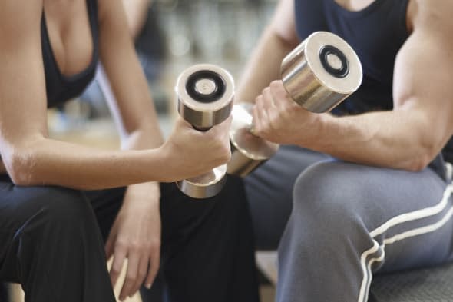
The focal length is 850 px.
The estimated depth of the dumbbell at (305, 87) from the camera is 45 in.
